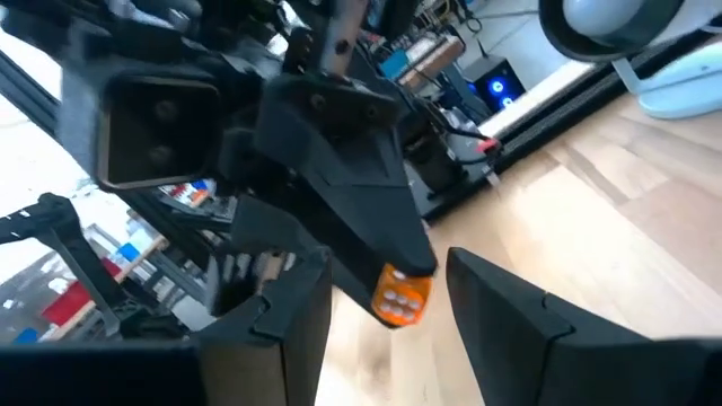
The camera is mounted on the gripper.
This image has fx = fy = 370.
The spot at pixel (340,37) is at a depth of 0.144 meters.
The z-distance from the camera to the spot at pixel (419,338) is 0.344 meters.
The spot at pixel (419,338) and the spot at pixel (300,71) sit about 0.280 meters from each other.
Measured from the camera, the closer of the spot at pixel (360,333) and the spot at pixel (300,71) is the spot at pixel (300,71).
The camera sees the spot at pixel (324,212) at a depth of 0.134 meters.
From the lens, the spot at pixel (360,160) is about 0.127 meters away.
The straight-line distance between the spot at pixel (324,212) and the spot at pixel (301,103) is 0.040 meters.
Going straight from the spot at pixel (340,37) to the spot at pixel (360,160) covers 0.054 meters.
